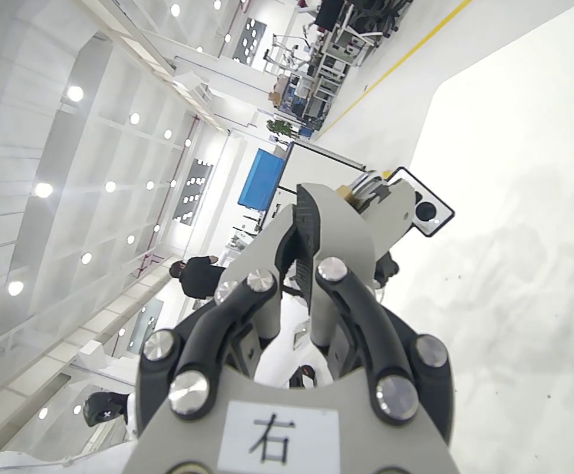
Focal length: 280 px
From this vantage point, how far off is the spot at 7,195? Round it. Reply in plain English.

Roughly 2.92 m.

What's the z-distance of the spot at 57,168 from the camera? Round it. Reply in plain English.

3.41 m.

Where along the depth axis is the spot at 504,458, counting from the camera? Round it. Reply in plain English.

Estimated at 0.25 m.

